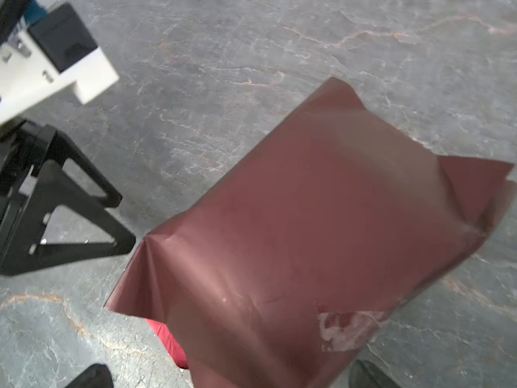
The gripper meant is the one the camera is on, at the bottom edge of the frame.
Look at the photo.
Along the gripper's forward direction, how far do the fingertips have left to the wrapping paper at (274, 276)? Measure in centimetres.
6.4 centimetres along the approach axis.
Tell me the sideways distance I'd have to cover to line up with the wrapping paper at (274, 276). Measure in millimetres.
25 millimetres to the right to line up with the wrapping paper at (274, 276).
